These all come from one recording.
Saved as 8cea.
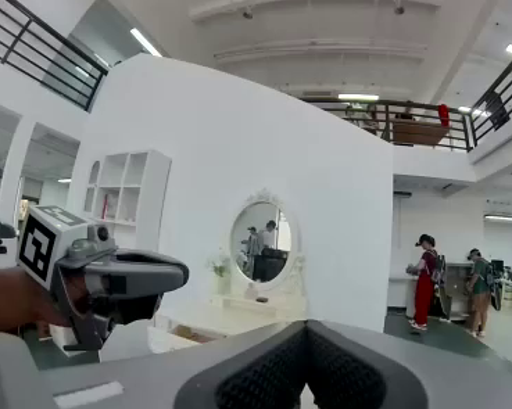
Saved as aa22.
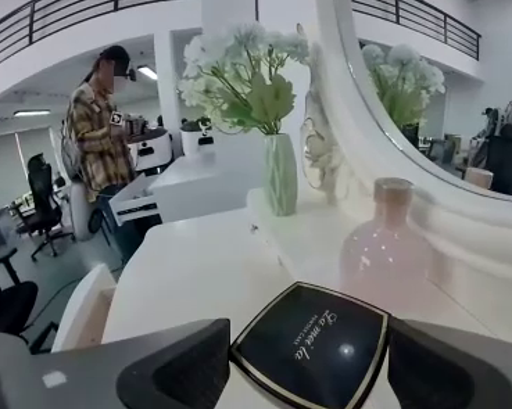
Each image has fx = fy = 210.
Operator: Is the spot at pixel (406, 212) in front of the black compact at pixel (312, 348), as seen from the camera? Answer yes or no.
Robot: no
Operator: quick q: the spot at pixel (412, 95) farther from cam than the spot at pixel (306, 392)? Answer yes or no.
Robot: yes
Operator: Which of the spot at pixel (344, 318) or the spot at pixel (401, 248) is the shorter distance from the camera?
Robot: the spot at pixel (344, 318)
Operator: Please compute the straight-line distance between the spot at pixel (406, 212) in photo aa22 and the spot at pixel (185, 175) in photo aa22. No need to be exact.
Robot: 1.2 m
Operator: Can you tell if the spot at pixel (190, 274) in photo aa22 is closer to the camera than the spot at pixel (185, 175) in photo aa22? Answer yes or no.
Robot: yes
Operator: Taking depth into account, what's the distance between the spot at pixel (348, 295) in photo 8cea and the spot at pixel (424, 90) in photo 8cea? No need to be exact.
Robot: 6.2 m
